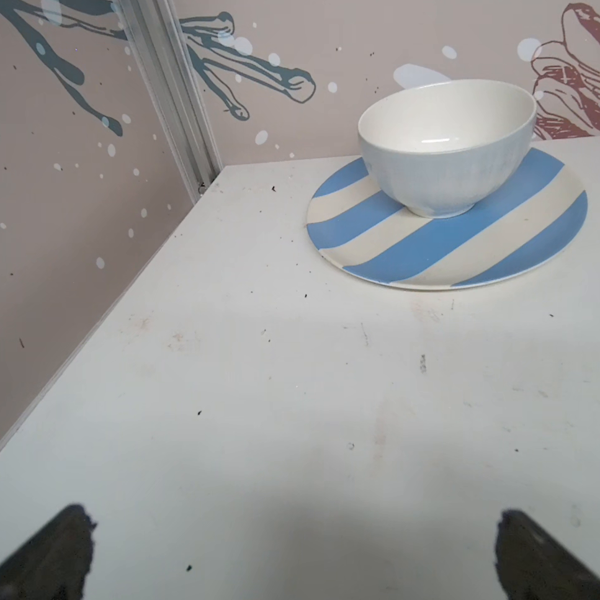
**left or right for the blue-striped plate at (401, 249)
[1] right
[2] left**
[1] right

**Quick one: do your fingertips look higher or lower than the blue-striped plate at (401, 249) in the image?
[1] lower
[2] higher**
[1] lower

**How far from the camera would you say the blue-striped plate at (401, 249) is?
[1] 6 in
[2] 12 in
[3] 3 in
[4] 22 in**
[2] 12 in

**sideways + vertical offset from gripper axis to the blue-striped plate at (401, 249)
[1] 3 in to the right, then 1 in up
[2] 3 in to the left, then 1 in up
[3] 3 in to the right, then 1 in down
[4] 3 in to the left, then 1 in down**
[3] 3 in to the right, then 1 in down

